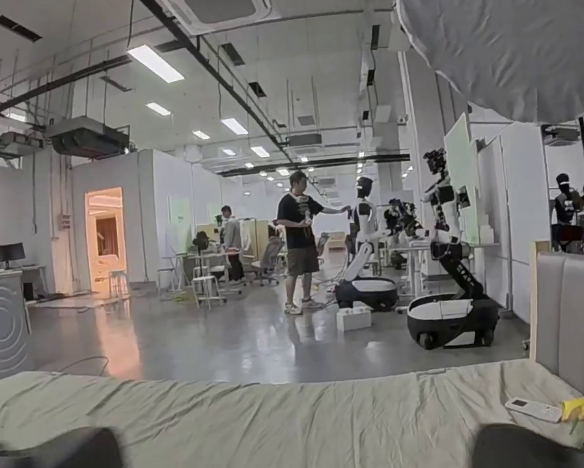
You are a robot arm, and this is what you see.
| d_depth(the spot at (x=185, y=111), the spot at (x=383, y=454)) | 7.52 m. |
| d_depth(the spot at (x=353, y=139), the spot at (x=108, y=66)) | 3.28 m. |
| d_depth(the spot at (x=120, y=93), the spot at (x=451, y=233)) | 4.99 m. |
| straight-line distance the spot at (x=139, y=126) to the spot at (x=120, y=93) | 0.92 m. |
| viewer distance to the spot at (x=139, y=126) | 7.91 m. |
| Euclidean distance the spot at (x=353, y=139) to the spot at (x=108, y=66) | 5.27 m. |
